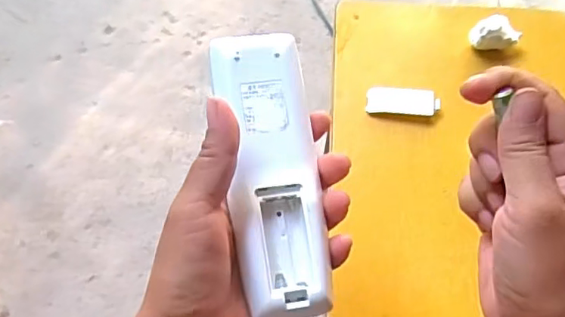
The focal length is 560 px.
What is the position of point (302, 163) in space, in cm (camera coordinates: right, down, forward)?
(1.1, 0.3, 30.3)

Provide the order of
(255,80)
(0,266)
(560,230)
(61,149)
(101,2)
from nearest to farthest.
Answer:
(560,230) < (255,80) < (0,266) < (61,149) < (101,2)

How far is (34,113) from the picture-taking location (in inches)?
39.15

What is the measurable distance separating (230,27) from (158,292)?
0.894m

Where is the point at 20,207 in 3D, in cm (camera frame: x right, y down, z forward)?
(-43.7, 8.3, 92.6)

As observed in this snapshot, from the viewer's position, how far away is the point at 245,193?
292mm

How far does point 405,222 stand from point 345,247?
17.1 centimetres

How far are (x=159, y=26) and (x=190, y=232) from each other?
3.025 ft

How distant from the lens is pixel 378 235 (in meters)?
0.452

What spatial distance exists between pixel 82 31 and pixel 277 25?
38.1cm

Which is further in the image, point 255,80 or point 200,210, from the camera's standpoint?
point 255,80

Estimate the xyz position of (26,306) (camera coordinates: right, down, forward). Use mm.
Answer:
(-395, 228, 851)

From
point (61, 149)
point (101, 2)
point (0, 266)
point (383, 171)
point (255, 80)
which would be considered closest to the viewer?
point (255, 80)

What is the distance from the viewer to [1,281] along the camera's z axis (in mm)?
860

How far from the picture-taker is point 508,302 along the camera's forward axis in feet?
0.850

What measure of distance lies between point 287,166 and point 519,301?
13.0 cm

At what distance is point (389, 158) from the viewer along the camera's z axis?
482 millimetres

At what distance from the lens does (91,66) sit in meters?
1.060

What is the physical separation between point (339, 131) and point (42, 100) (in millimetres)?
707

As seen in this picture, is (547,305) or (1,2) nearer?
(547,305)

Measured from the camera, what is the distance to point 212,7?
1117 mm

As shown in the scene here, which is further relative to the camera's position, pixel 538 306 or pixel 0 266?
pixel 0 266

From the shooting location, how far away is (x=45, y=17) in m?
1.101
